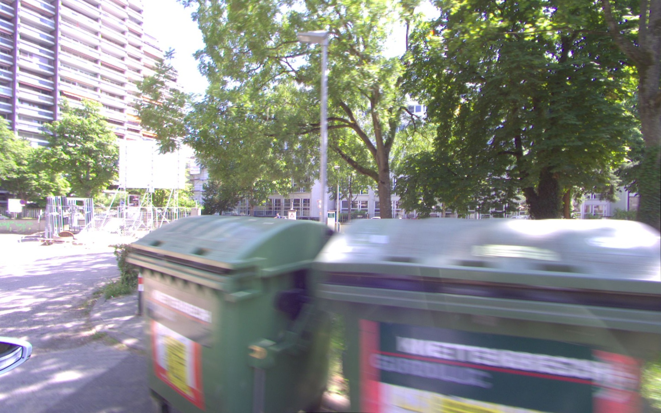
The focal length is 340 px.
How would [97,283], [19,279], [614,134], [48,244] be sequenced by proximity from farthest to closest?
[48,244] > [614,134] > [19,279] > [97,283]

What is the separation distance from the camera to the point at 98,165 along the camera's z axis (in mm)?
29545

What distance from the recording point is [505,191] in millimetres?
14124

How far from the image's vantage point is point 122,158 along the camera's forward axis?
85.0 feet

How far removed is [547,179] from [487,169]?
2739 millimetres

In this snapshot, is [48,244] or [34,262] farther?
[48,244]

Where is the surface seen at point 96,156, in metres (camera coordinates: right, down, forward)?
(-21.32, -4.90, 30.70)

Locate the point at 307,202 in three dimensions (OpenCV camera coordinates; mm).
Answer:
(-4378, -1730, 62179)

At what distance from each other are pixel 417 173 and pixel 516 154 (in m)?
4.52

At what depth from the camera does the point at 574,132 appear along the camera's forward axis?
12.3m

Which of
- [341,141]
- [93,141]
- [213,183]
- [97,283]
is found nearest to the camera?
[97,283]

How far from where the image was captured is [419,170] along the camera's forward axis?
1751 cm

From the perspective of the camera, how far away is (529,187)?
12.5 metres

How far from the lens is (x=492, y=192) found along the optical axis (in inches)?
541

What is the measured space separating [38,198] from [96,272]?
64180mm

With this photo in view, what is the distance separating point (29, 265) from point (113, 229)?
44.7ft

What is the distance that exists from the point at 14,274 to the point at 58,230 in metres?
12.9

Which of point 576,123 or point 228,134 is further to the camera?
point 576,123

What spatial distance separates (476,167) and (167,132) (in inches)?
475

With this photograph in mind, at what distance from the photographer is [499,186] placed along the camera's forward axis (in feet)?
42.9

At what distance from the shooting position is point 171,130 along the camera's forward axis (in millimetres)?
8436

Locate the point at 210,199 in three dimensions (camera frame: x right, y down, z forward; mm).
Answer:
(-17706, -1847, 49814)

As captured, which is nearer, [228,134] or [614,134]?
[228,134]
